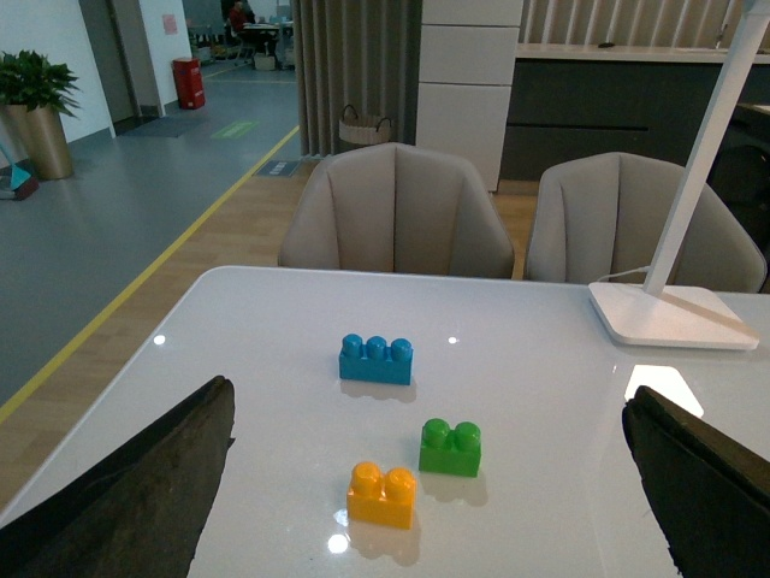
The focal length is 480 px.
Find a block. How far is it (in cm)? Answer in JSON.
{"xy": [380, 499], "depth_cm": 44.7}
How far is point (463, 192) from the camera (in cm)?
98.0
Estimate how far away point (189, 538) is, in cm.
8.3
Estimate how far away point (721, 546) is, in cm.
7.5
